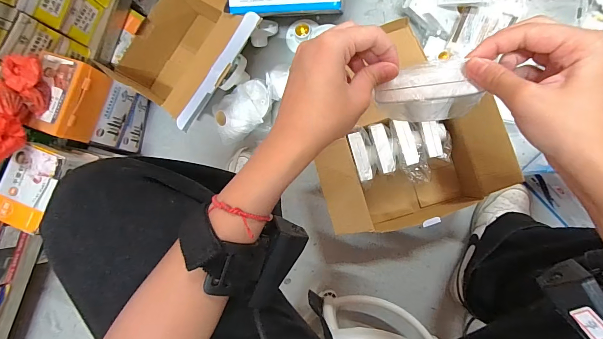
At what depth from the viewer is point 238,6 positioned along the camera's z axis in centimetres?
51.8

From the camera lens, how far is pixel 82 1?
562 millimetres

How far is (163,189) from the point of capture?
269 millimetres

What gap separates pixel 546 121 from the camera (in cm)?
18.5

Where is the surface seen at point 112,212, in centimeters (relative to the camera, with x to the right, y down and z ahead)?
(-13.5, 3.1, 23.3)

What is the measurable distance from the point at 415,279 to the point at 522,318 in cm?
29.5

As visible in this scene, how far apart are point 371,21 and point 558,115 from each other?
0.541 metres

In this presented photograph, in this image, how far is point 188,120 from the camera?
0.459m

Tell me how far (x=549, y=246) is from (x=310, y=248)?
1.268 ft

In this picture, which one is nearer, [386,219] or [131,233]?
[131,233]

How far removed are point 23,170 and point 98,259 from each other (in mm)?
380

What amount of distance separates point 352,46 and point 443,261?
51.8 centimetres

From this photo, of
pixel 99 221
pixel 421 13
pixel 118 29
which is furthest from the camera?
pixel 118 29

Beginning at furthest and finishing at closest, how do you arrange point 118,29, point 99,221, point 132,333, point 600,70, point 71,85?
1. point 118,29
2. point 71,85
3. point 99,221
4. point 132,333
5. point 600,70

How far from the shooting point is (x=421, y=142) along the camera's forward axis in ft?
1.751

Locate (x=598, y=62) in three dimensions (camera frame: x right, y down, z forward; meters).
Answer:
(0.171, -0.062, 0.178)

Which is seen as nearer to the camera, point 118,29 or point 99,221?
point 99,221

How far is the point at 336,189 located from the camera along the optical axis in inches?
21.25

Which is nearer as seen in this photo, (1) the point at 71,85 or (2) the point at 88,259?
(2) the point at 88,259

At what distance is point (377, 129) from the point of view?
538 mm

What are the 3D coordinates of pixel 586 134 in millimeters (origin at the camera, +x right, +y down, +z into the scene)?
(163, -20, 177)

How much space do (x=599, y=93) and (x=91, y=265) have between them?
0.340 m

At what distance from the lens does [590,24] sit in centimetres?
54.2
